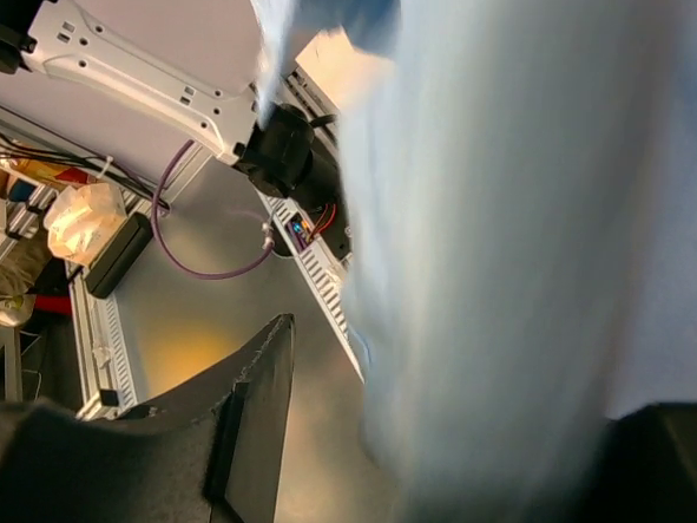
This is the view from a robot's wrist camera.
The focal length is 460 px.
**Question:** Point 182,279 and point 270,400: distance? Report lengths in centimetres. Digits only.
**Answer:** 65.4

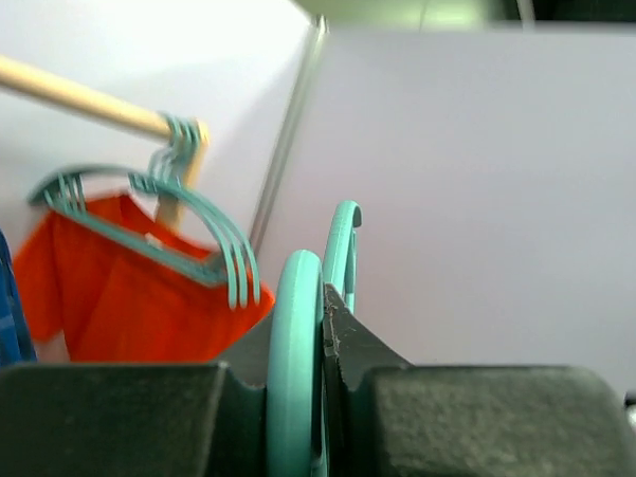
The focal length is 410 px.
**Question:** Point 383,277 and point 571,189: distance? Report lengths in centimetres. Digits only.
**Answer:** 37.7

